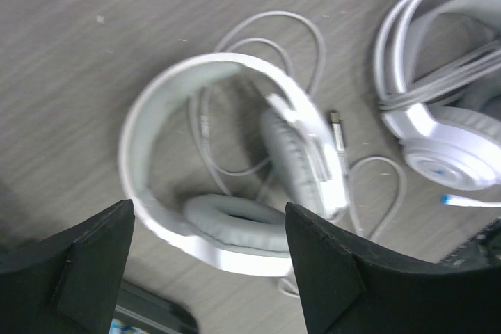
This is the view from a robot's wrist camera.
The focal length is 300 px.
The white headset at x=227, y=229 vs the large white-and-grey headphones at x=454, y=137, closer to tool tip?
the white headset
